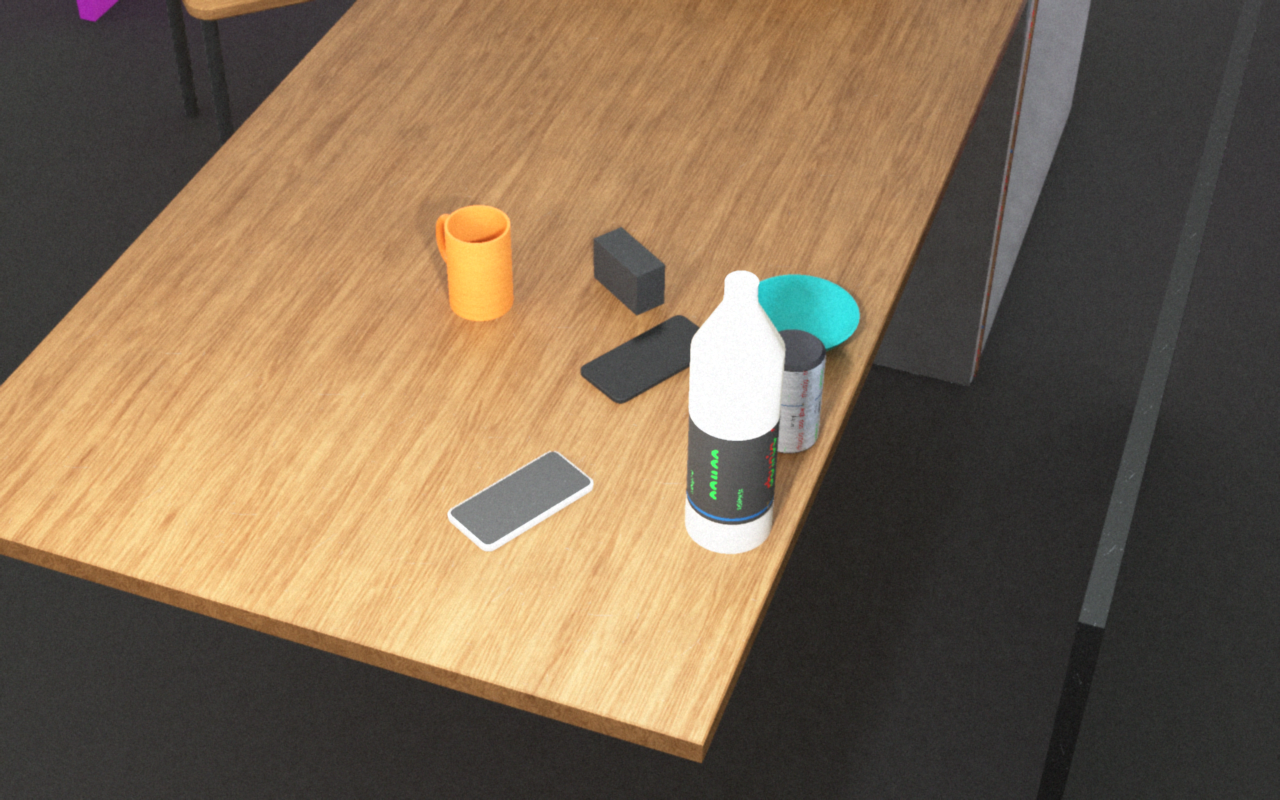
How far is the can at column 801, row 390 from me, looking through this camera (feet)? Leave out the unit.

6.6

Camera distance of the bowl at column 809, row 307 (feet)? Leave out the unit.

7.3

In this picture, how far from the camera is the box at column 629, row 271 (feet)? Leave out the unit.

7.2

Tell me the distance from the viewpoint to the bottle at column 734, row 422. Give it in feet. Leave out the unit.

6.0

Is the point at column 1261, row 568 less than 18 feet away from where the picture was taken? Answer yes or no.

Yes

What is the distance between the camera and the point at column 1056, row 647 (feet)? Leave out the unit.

9.5

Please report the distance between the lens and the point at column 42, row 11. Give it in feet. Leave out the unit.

13.7

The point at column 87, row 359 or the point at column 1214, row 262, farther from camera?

point at column 1214, row 262

